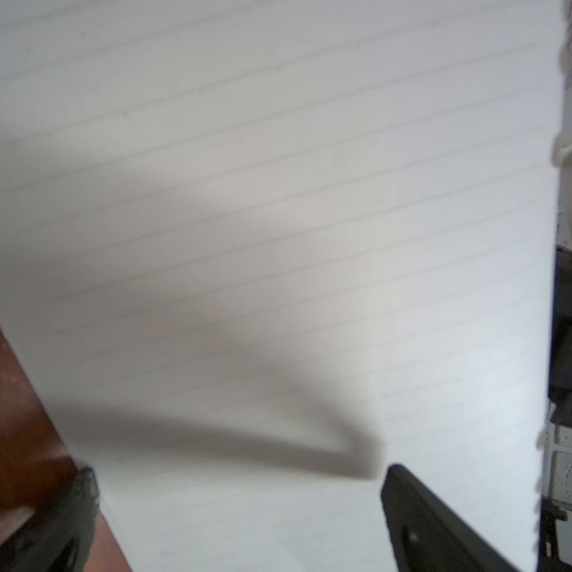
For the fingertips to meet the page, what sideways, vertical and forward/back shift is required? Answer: 0.0 in left, then 2.9 in up, then 0.4 in forward
